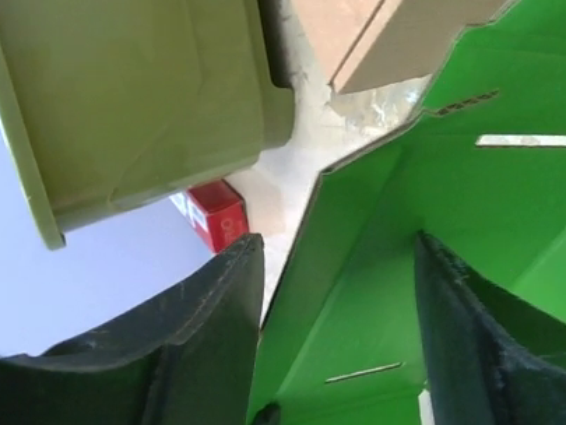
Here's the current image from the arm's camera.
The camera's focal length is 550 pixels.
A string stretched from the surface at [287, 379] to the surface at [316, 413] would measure 35 millimeters.
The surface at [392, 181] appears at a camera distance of 125 millimeters.
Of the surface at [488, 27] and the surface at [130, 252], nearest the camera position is the surface at [488, 27].
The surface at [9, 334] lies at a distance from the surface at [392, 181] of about 735 millimeters.
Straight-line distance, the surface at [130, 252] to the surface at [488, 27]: 744 millimeters.
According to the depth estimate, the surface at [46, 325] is 754 millimeters from the camera.
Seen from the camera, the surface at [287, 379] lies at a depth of 188 millimeters.
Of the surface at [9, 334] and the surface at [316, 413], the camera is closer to the surface at [316, 413].
